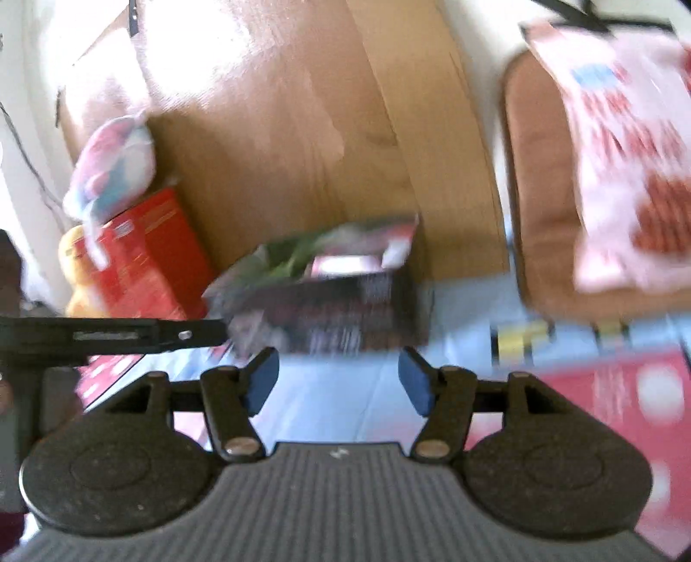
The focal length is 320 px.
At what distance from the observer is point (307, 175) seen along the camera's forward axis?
37.2 cm

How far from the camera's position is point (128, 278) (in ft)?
1.37

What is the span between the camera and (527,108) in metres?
0.24

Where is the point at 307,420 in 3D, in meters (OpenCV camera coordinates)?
(-0.020, 0.101, 0.209)

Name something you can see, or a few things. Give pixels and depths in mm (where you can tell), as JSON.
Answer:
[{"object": "plush toy", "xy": [112, 173], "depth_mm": 328}, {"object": "box", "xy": [337, 298], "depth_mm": 260}, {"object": "bag", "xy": [631, 151]}]

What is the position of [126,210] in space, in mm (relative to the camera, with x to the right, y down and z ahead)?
(-277, -87, 354)

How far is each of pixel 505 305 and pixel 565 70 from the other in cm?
20.6

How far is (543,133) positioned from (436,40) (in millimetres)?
138

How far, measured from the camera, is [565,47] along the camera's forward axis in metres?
0.15

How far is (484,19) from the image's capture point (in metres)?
0.22

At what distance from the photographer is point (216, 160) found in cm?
40.0

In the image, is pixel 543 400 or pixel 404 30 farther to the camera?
pixel 404 30

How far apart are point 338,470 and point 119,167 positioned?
44.0 cm

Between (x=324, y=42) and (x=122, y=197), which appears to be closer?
(x=324, y=42)

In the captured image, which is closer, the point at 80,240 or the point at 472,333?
the point at 472,333

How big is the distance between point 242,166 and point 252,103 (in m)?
0.09

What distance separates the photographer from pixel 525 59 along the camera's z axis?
216mm

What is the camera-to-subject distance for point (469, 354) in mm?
216
